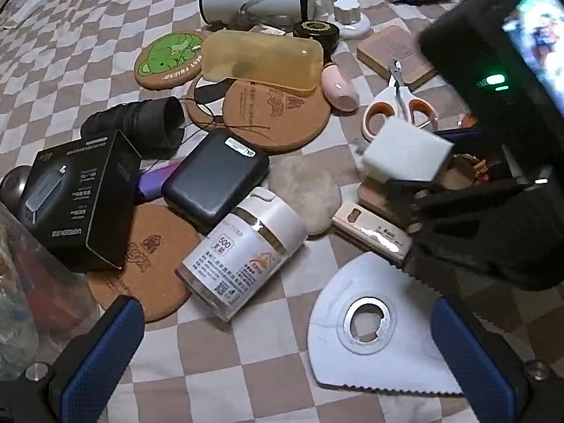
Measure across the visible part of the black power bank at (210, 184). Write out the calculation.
Real span ≈ 7.9 cm
Opposite edges: (180, 216), (249, 143)
Span in pixels = √((249 - 180)² + (216 - 143)²) = 100 px
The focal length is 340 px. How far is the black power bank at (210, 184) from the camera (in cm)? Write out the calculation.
Depth = focal length × real span / span in pixels = 340 × 7.9 / 100 = 26.9 cm
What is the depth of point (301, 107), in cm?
29.1
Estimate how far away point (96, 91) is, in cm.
34.1
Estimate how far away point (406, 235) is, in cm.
21.7
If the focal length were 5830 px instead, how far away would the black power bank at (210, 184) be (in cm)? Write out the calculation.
Depth = focal length × real span / span in pixels = 5830 × 7.9 / 100 = 460.6 cm
